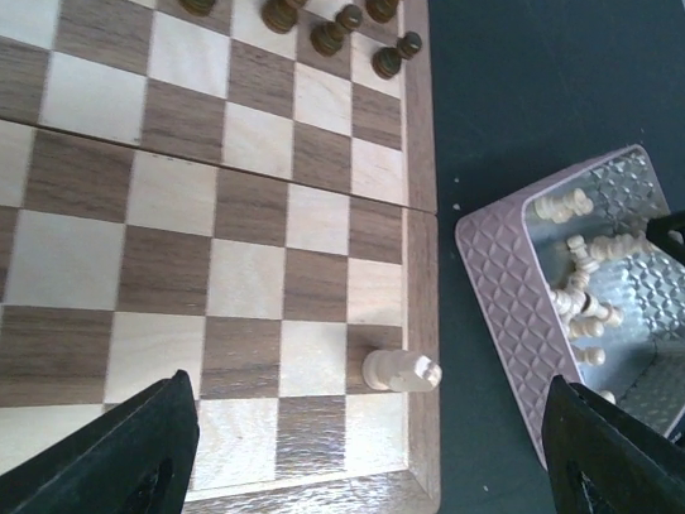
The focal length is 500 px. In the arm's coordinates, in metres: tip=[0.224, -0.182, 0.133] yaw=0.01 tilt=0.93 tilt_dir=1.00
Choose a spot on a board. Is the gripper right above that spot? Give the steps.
Board: pixel (180, 205)
Where the gripper would land: (203, 394)
Offset right in the image ≈ -0.016 m
Offset up in the image ≈ 0.067 m
Image right, in the arm's axes = (cos(yaw), sin(yaw)) = (cos(0.01), sin(0.01)) = (1.000, 0.010)
Image up, in the arm's axes = (-sin(yaw), cos(yaw)) = (-0.010, 1.000)
Move = offset right * image right + offset up * image up = -0.016 * (1.000, 0.010) + 0.067 * (-0.010, 1.000) = (-0.017, 0.067) m
Target = tip + move = (0.224, -0.182) + (-0.017, 0.067) = (0.207, -0.115) m
Length of the move = sqrt((-0.017)^2 + 0.067^2) = 0.069 m
Lined up (within 0.02 m)? 0.069 >= 0.02, so no
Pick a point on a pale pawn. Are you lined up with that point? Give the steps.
Pale pawn: pixel (398, 369)
Where the gripper would land: (203, 394)
Offset right in the image ≈ 0.069 m
Offset up in the image ≈ 0.010 m
Image right, in the arm's axes = (cos(yaw), sin(yaw)) = (cos(0.01), sin(0.01)) = (1.000, 0.010)
Image up, in the arm's axes = (-sin(yaw), cos(yaw)) = (-0.010, 1.000)
Move = offset right * image right + offset up * image up = 0.069 * (1.000, 0.010) + 0.010 * (-0.010, 1.000) = (0.069, 0.011) m
Target = tip + move = (0.224, -0.182) + (0.069, 0.011) = (0.293, -0.171) m
Length of the move = sqrt(0.069^2 + 0.011^2) = 0.070 m
Lined up (within 0.02 m)? 0.070 >= 0.02, so no
